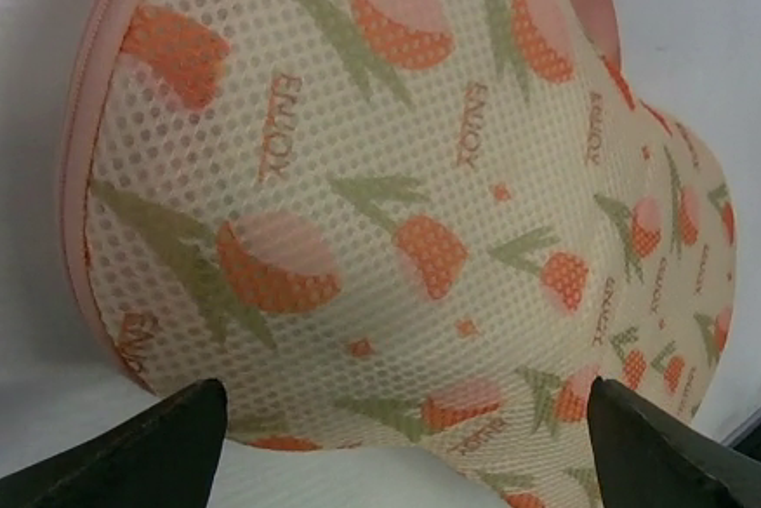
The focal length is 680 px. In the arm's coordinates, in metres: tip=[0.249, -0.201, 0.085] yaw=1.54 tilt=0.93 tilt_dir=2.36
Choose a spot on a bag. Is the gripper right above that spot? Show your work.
Bag: pixel (407, 160)
Spot straight below the gripper: (348, 353)
Offset right in the image ≈ 0.017 m
Offset up in the image ≈ 0.046 m
Image right, in the arm's axes = (cos(yaw), sin(yaw)) = (cos(1.54), sin(1.54)) = (0.031, 1.000)
Image up, in the arm's axes = (-sin(yaw), cos(yaw)) = (-1.000, 0.031)
Move = offset right × image right + offset up × image up = 0.017 × (0.031, 1.000) + 0.046 × (-1.000, 0.031) = (-0.045, 0.018) m
Target = tip + move = (0.249, -0.201) + (-0.045, 0.018) = (0.204, -0.183) m
Length of the move = √((-0.045)² + 0.018²) = 0.048 m
Lined up (within 0.02 m)? 0.048 ≥ 0.02, so no
